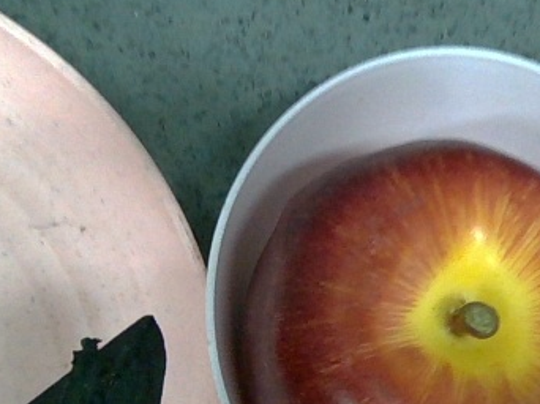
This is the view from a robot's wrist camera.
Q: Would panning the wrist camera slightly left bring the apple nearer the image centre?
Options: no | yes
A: no
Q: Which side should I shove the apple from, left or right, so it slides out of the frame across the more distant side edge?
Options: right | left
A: right
